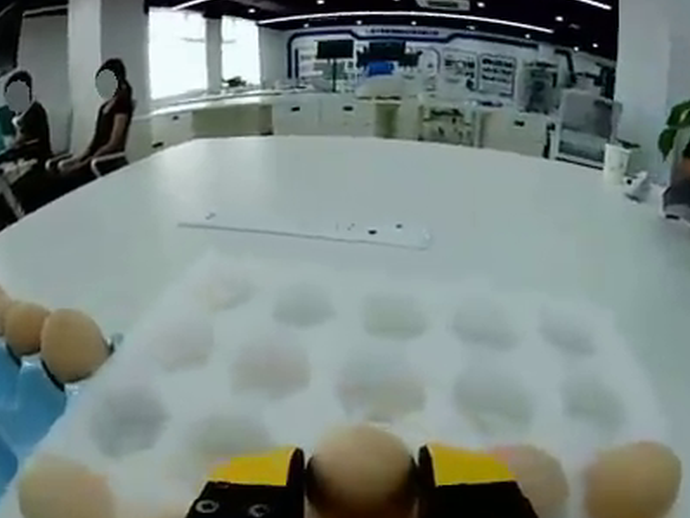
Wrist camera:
depth reading for the point at column 89, row 511 ... 84 mm
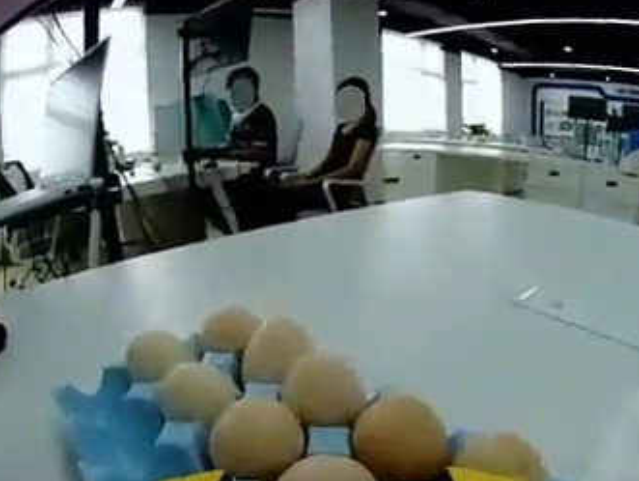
depth reading for the point at column 499, row 113 ... 6100 mm
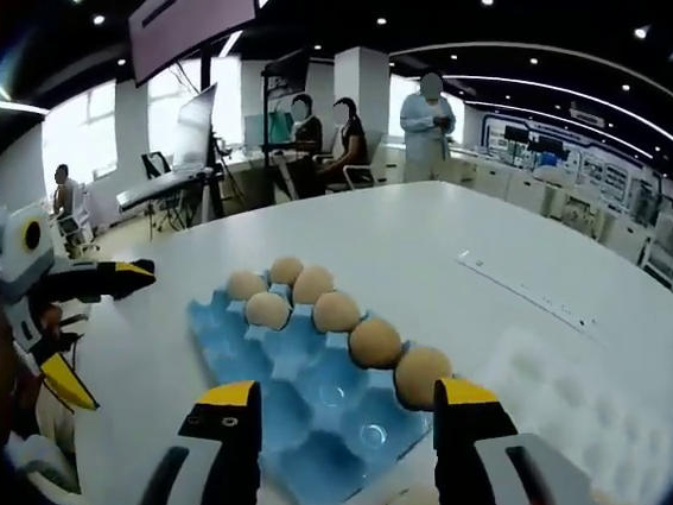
depth reading for the point at column 270, row 117 ... 1597 mm
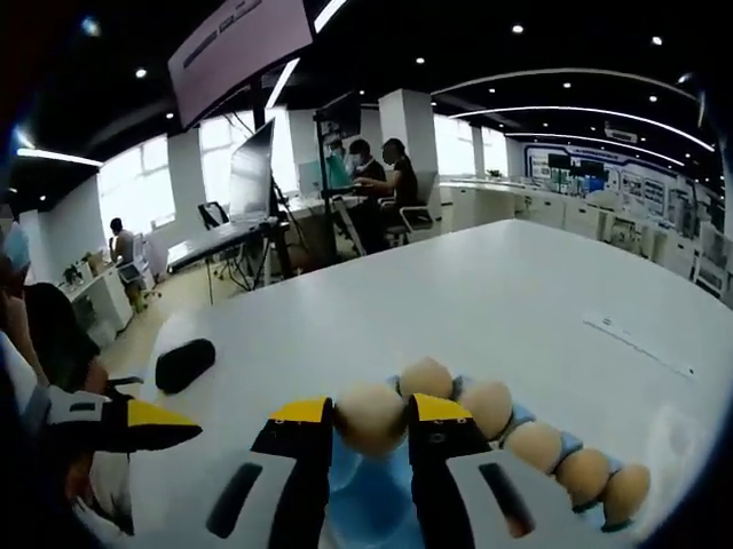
depth reading for the point at column 458, row 103 ... 4065 mm
